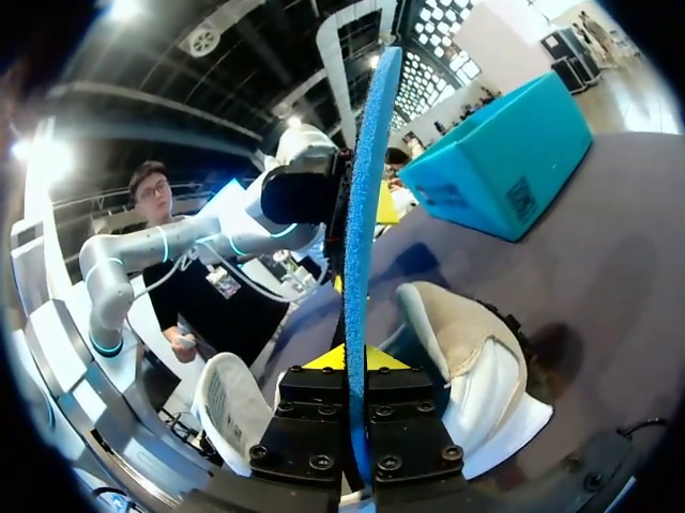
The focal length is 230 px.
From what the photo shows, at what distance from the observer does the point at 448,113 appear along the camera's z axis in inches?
222.83

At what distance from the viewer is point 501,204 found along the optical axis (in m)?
0.216

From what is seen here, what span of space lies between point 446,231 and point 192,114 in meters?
5.921

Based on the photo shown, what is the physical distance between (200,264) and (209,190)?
6.275 meters

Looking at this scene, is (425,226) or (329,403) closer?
(329,403)

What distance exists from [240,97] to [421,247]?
6.200 m

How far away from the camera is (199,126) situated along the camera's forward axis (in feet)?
12.172

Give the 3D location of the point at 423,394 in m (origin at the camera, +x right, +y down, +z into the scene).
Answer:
(0.025, 0.049, 0.071)

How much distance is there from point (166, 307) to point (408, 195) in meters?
1.599

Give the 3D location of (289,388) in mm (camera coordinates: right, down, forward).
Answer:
(-26, 48, 73)

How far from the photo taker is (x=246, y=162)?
602.7 centimetres

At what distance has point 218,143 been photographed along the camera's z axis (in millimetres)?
4663

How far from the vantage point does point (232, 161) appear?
558.9 centimetres

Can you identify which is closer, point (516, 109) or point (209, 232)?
point (516, 109)

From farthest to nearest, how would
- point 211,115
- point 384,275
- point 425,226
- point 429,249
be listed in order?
point 211,115 > point 425,226 > point 384,275 > point 429,249

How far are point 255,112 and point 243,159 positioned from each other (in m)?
1.634

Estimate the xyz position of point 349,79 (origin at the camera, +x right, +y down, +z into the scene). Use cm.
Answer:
(-26.1, -582.0, 540.0)

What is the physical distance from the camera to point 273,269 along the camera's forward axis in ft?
15.156

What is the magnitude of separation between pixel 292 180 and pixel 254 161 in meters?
7.505

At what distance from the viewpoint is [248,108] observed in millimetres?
4455

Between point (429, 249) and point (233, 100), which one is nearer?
point (429, 249)

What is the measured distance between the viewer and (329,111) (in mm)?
6290

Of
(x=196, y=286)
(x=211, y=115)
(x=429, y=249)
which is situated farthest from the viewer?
(x=211, y=115)
